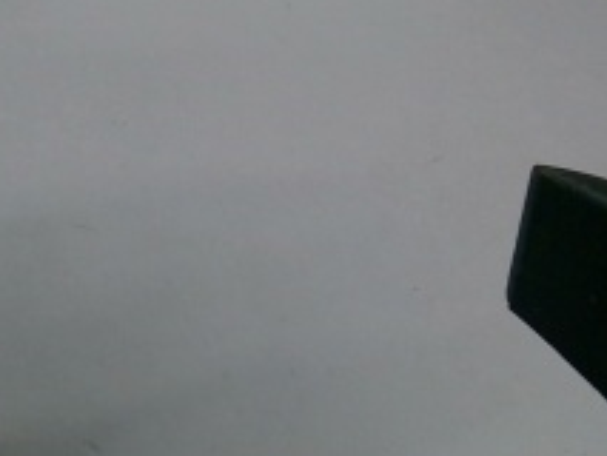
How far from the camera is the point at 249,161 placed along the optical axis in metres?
0.19

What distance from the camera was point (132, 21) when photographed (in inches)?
7.81

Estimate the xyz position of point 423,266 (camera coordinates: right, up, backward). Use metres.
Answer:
(0.035, -0.011, -0.197)

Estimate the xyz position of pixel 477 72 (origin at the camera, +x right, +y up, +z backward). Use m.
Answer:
(0.067, 0.062, -0.257)

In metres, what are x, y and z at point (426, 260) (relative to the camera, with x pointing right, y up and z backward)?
(0.036, -0.010, -0.198)

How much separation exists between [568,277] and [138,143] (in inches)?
4.79

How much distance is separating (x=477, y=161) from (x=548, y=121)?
4.7 cm

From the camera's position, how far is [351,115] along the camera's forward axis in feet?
0.71

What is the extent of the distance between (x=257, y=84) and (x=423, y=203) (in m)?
0.07

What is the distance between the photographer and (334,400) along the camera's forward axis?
163 mm

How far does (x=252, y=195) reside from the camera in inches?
7.21

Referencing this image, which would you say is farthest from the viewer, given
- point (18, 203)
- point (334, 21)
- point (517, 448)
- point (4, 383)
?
point (334, 21)

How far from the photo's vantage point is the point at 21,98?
167mm

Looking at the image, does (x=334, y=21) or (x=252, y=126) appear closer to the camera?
(x=252, y=126)

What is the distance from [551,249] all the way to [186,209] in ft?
0.33

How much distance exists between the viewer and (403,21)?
0.840ft

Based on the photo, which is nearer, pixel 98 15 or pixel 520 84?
pixel 98 15

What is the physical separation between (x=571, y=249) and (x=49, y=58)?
152mm

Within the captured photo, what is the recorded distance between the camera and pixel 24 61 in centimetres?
17.3

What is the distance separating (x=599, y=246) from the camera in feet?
0.29

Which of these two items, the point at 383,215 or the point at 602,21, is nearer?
the point at 383,215

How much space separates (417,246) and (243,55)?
0.09 meters

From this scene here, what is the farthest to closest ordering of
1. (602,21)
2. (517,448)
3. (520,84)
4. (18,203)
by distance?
(602,21)
(520,84)
(517,448)
(18,203)
